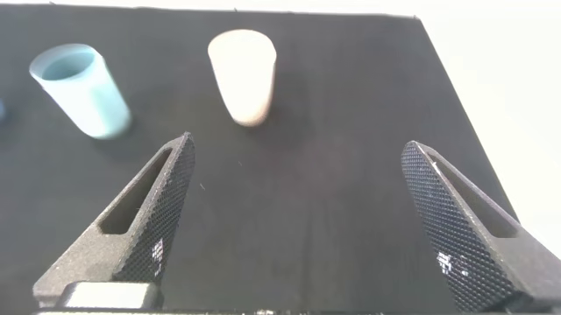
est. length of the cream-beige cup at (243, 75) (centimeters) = 12.6
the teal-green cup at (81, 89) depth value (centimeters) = 32.9
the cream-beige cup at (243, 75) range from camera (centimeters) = 33.9
